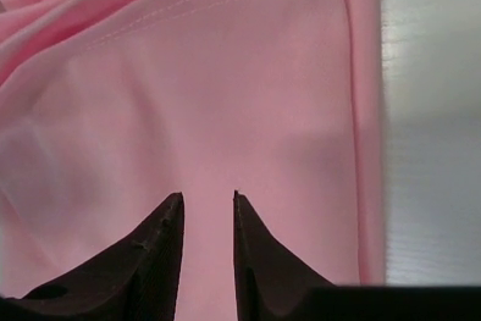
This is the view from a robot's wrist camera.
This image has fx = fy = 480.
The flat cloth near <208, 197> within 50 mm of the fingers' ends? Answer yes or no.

No.

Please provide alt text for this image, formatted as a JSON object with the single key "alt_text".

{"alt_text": "Two dark gripper fingers in front of a pink cloth spread on a pale surface."}

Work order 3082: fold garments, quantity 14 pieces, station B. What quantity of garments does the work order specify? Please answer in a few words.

14 pieces

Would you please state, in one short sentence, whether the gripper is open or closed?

The gripper is open.

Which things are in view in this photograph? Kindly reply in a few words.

Pink fabric, gripper fingers, pale surface

